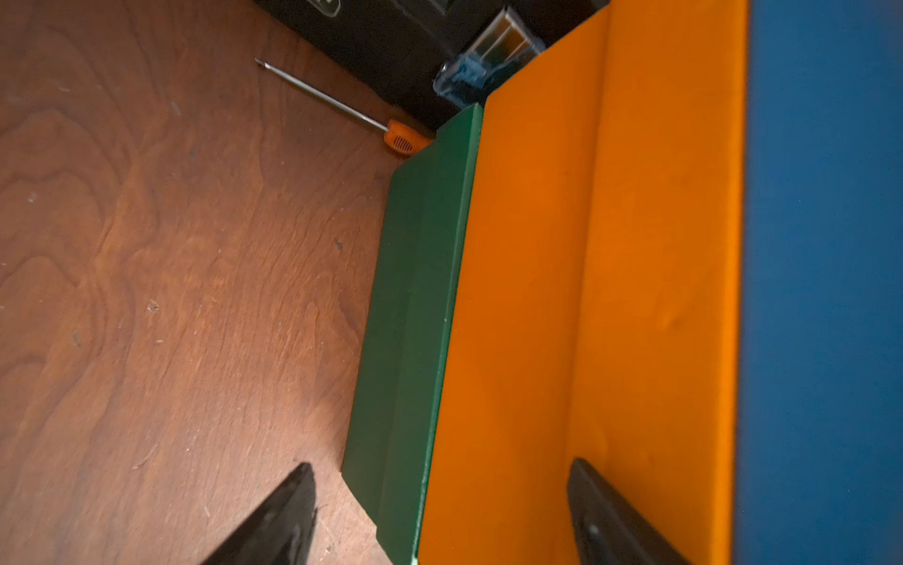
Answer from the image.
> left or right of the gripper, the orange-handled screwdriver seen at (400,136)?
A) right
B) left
B
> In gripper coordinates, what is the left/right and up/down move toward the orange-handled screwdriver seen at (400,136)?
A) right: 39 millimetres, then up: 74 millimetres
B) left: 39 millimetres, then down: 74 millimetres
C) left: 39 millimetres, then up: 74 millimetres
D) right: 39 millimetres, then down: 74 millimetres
C
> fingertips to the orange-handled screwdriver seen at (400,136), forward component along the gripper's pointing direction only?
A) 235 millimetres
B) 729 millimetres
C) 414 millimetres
A
